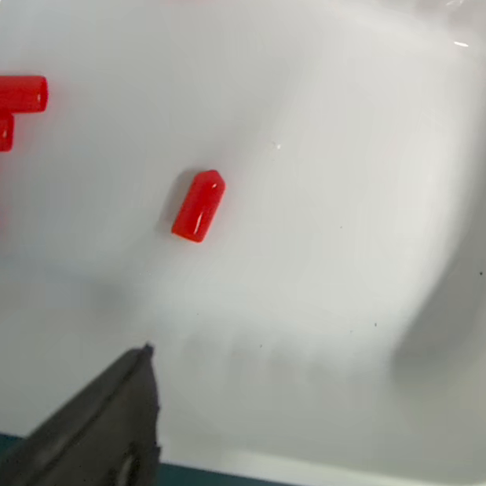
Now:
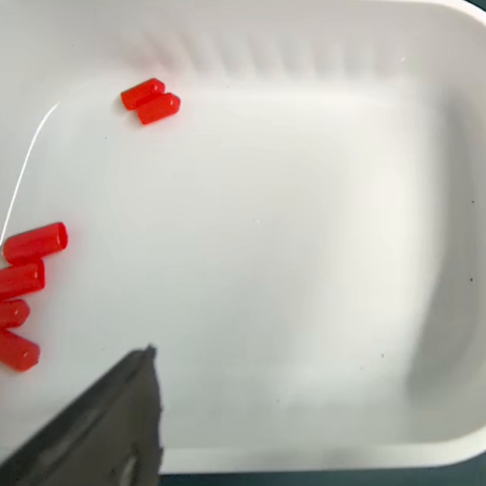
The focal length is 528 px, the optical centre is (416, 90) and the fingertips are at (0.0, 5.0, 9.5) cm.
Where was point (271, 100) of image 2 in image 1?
[321, 6]
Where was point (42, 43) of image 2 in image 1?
out of view
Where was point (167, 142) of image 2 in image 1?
[189, 13]
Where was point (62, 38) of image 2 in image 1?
out of view
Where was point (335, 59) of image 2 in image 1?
out of view
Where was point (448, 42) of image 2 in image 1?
out of view
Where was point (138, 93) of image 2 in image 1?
out of view
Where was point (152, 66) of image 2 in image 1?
out of view
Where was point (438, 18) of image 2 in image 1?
out of view
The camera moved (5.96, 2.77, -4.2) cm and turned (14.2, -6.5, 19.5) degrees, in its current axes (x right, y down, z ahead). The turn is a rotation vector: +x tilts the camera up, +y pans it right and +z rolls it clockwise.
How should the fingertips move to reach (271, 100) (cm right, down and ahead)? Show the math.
Same point in image 1: (321, 6)
Lens distortion: small
Corrected for the turn = (321, 6) rotated by (-14.2, 6.5, -19.5) degrees = (381, 161)
Disparity in x = 381 - 271 = 110 px
Pixels from centre = 381 - 416 = -35 px
Depth = (focal length * move right - pixels from centre * move ahead) / disparity = (528 * 5.96 - (-35) * (-4.2)) / 110 = (3146.88 - 147) / 110 = 2999.88 / 110 = 27.3 cm
Right of the camera = (x - centre x) * depth / focal length = (271 - 416) * 27.3 / 528 = -7.5 cm
Down from the camera = (y - centre y) * depth / focal length = (100 - 90) * 27.3 / 528 = 0.5 cm
Offset = (right, down, depth) - fingertips = (-7.5, 0.5, 27.3) - (0.0, 5.0, 9.5) = (-7.5, -4.5, 17.8) cm
Would the fingertips close on that exact spot? no
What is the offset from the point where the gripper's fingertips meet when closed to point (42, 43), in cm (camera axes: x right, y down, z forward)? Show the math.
Same point in image 1: out of view, so can't triangulate
Estimated depth ~ 23.4 cm
Right of the camera ~ -16.6 cm
Down from the camera ~ -1.9 cm
Offset = (right, down, depth) - fingertips = (-16.6, -1.9, 23.4) - (0.0, 5.0, 9.5) = (-16.6, -6.9, 13.9) cm
Would the fingertips close on that exact spot? no
